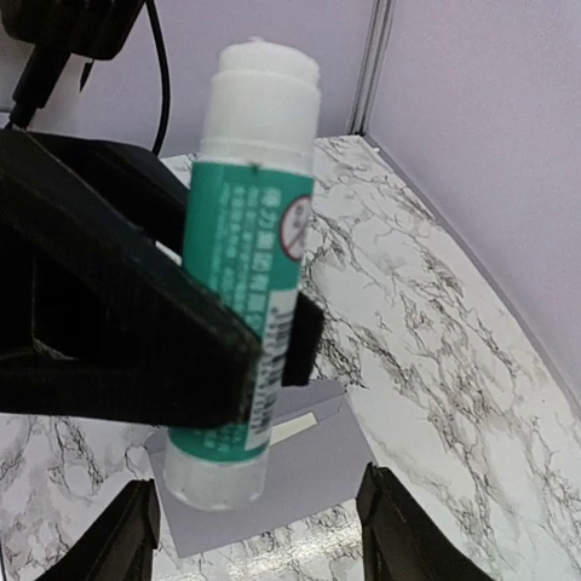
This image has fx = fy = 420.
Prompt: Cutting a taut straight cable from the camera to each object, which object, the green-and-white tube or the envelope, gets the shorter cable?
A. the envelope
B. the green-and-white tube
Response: B

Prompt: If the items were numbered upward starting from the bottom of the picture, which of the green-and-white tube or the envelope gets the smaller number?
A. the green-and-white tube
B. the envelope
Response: B

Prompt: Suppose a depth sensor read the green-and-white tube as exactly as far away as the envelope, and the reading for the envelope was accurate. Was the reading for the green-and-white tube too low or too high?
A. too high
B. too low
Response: A

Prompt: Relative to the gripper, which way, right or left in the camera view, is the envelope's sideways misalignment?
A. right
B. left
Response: A

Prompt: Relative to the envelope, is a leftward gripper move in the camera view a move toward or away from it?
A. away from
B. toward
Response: A

